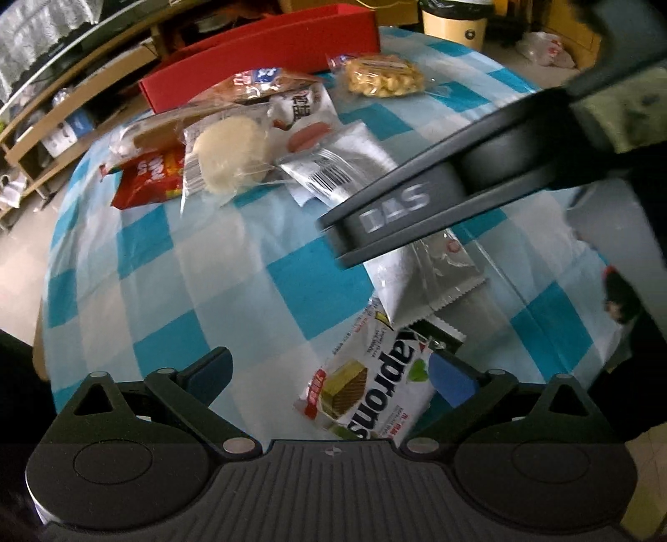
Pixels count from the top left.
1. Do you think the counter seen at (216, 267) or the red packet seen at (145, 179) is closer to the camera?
It looks like the counter is nearer.
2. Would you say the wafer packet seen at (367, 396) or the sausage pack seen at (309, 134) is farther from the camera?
My answer is the sausage pack.
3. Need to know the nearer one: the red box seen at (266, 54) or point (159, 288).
Point (159, 288), I think.
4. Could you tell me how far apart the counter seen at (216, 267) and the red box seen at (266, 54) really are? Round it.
Estimated: 26cm.
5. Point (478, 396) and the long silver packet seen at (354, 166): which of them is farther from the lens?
the long silver packet seen at (354, 166)
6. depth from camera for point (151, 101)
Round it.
About 28cm from the camera.
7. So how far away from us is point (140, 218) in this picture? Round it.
It's about 23cm away.
